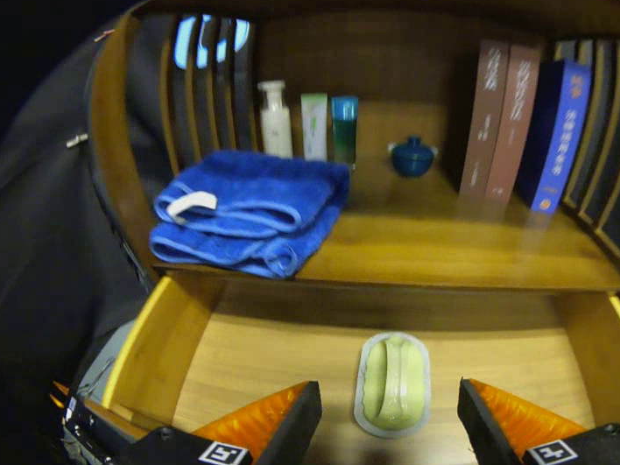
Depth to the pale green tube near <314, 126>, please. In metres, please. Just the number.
0.413

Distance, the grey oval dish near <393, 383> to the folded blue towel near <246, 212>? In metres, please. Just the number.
0.223

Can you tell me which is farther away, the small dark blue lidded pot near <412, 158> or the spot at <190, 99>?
small dark blue lidded pot near <412, 158>

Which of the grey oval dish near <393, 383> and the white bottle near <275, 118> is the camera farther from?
white bottle

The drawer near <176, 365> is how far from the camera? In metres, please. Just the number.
0.274

